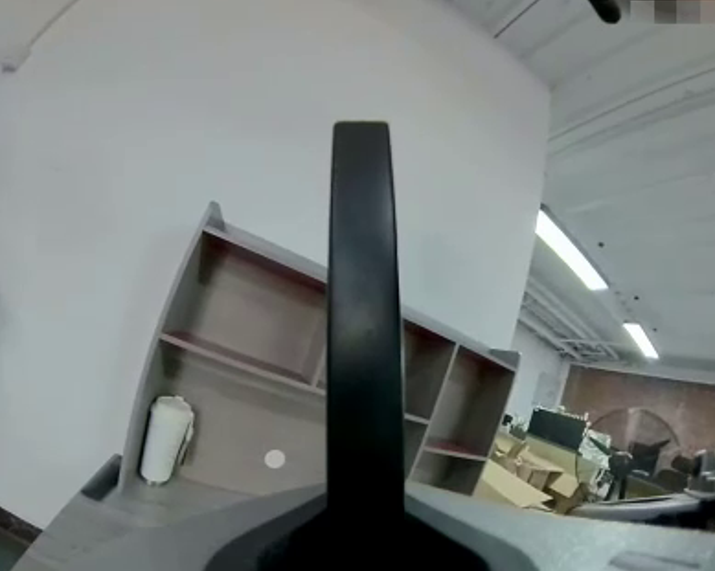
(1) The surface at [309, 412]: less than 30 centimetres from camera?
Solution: No.
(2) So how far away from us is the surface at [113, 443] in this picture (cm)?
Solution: 45.1 centimetres.
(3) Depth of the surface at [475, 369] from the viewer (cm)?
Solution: 82.1 centimetres.
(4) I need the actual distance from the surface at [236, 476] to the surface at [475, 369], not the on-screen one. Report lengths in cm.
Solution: 76.7 centimetres.
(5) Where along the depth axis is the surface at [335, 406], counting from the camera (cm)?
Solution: 7.4 centimetres.
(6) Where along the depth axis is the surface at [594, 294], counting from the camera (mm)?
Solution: 2895 millimetres.
